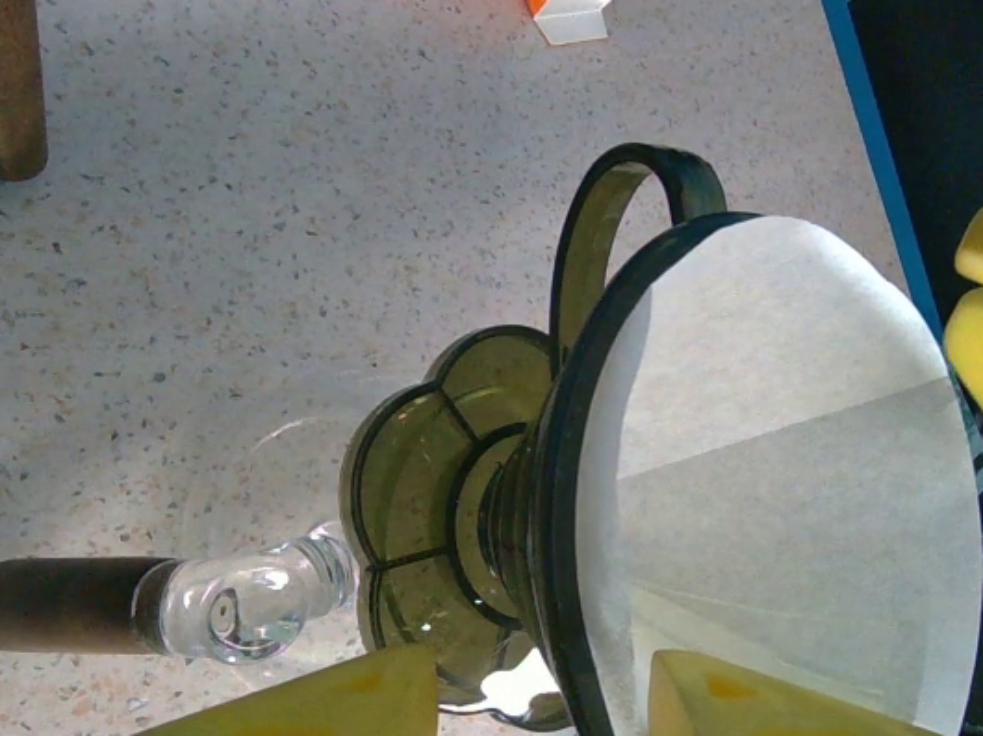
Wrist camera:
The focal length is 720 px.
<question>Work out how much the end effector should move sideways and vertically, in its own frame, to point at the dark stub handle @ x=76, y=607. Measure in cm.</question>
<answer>left: 9.4 cm, then down: 2.6 cm</answer>
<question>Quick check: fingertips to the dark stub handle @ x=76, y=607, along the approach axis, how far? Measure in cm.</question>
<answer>4.3 cm</answer>
